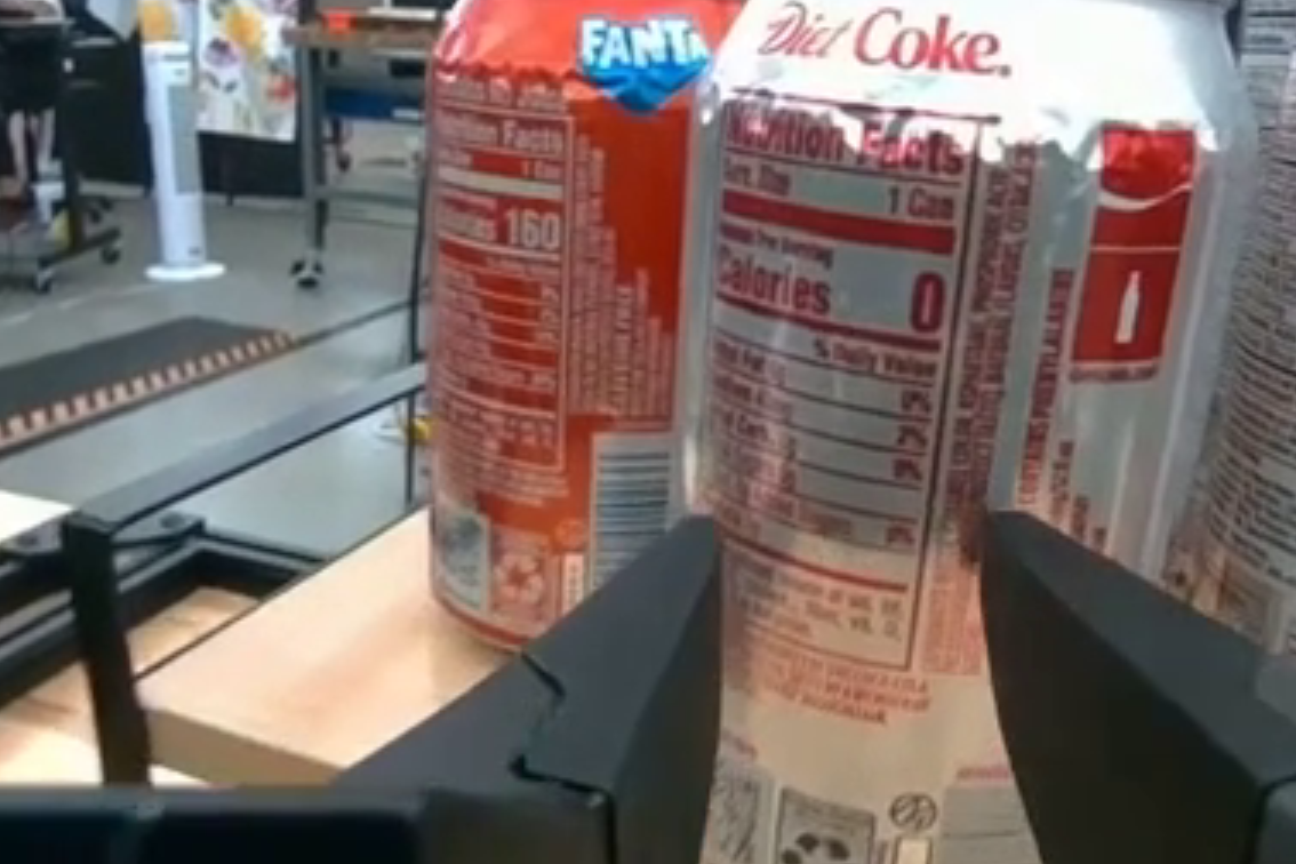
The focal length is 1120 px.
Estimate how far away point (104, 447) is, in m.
2.639
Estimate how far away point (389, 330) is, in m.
3.677
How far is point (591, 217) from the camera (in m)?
0.176
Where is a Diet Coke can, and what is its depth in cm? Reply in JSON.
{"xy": [958, 430], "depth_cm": 11.5}
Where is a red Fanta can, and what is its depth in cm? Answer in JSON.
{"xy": [567, 293], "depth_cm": 18.0}
